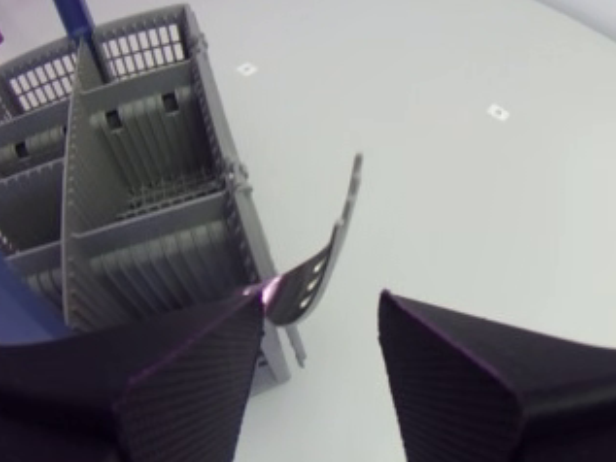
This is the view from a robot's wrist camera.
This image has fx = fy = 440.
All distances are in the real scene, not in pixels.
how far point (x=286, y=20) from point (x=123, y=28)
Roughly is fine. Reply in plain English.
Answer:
Looks like 0.24 meters.
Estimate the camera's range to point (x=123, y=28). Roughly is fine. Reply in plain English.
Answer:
It's 0.25 meters away.
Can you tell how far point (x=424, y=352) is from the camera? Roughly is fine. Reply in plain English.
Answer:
About 0.08 meters from the camera.
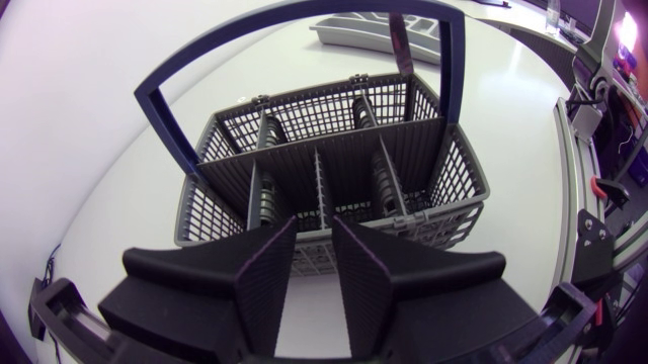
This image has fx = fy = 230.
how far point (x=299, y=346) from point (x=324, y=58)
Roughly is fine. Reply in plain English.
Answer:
Looks like 0.55 meters.
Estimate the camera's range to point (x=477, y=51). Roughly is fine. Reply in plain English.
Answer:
It's 0.43 meters away.
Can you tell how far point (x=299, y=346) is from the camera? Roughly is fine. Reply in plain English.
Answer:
About 0.17 meters from the camera.
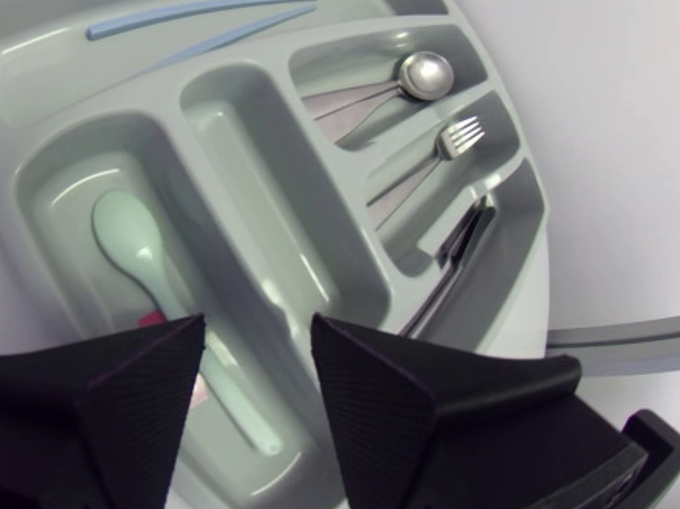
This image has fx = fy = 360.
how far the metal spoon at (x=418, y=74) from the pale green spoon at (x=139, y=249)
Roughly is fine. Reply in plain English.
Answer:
Looks like 0.25 meters.
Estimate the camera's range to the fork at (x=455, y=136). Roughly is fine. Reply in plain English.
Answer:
It's 0.29 meters away.
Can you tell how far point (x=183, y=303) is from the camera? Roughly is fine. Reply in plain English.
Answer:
About 0.13 meters from the camera.
